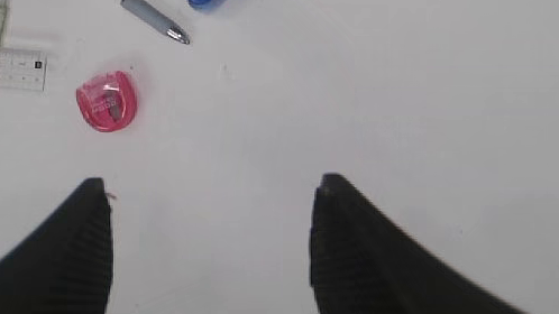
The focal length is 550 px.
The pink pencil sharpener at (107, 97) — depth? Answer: Its depth is about 38.3 cm.
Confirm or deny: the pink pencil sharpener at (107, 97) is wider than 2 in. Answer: no
